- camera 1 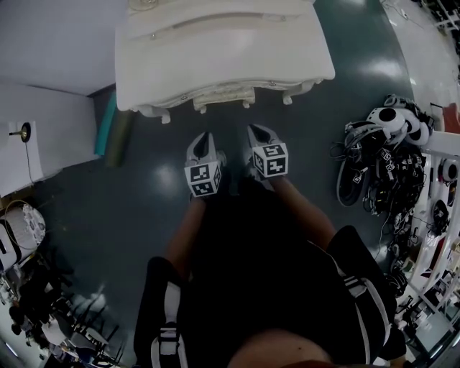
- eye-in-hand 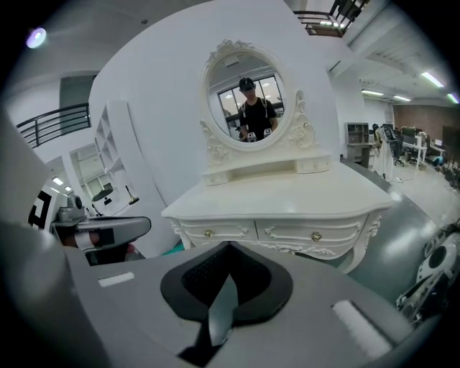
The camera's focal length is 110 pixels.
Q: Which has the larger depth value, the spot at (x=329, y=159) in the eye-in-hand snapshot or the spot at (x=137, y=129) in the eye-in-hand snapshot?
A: spot at (x=137, y=129) in the eye-in-hand snapshot
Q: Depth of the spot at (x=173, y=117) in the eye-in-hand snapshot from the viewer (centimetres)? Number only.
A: 69.4
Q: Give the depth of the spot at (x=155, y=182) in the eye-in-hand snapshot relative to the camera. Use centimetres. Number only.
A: 110.1
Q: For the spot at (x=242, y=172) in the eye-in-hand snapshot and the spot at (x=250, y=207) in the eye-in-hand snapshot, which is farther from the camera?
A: spot at (x=242, y=172) in the eye-in-hand snapshot
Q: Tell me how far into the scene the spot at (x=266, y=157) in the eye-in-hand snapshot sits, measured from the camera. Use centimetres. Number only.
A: 58.5
